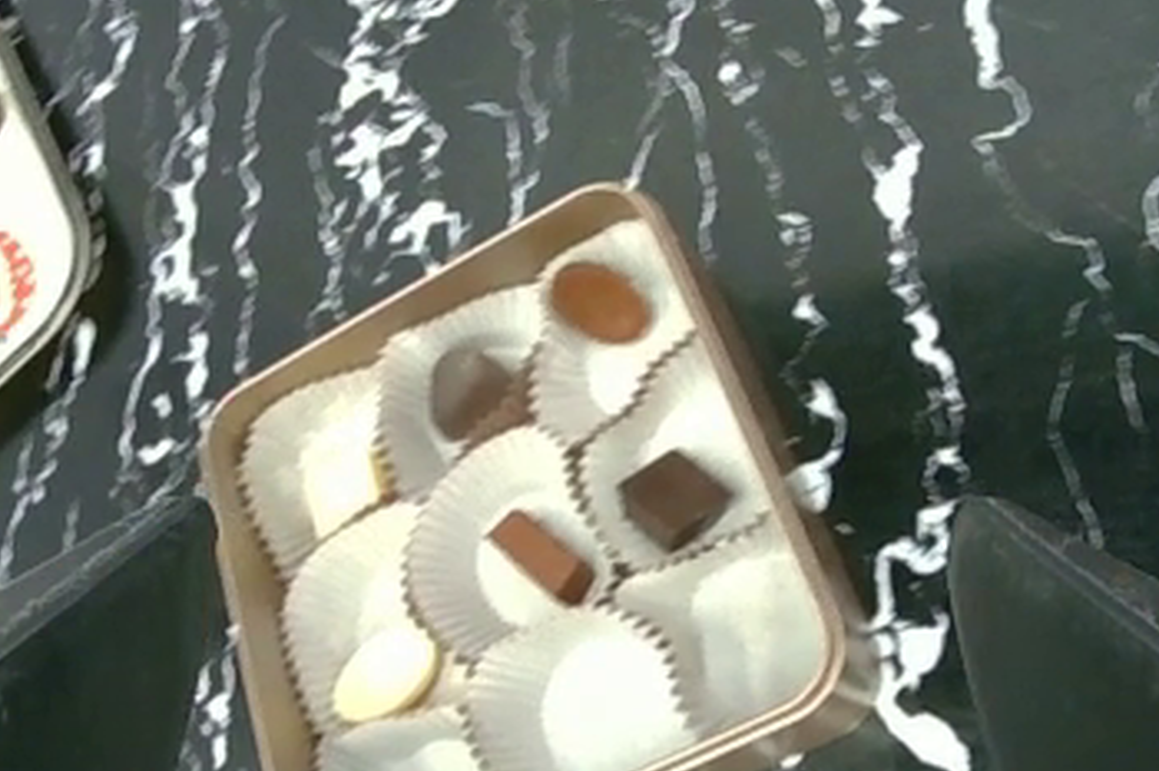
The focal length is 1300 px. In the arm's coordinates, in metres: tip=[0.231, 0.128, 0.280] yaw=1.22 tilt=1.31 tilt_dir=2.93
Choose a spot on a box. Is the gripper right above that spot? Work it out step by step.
Box: at (829, 650)
Going straight down, the gripper lands at: (1001, 760)
Offset right in the image ≈ -0.034 m
Offset up in the image ≈ 0.027 m
Image right, in the arm's axes = (cos(yaw), sin(yaw)) = (cos(1.22), sin(1.22)) = (0.344, 0.939)
Image up, in the arm's axes = (-sin(yaw), cos(yaw)) = (-0.939, 0.344)
Move = offset right * image right + offset up * image up = -0.034 * (0.344, 0.939) + 0.027 * (-0.939, 0.344) = (-0.037, -0.023) m
Target = tip + move = (0.231, 0.128) + (-0.037, -0.023) = (0.194, 0.105) m
Distance to move = sqrt((-0.037)^2 + (-0.023)^2) = 0.044 m
Lined up (within 0.02 m)? 0.044 >= 0.02, so no
